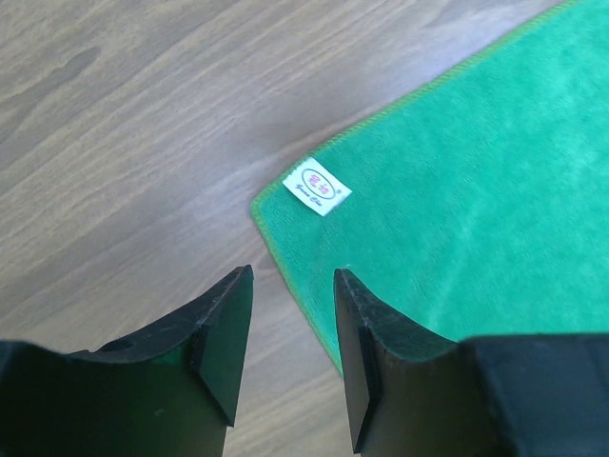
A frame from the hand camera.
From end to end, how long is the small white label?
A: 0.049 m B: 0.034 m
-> B: 0.034 m
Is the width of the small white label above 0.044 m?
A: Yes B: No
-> B: No
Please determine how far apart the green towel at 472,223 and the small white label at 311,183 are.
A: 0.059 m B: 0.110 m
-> B: 0.110 m
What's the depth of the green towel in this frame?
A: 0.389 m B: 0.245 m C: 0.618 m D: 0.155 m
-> B: 0.245 m
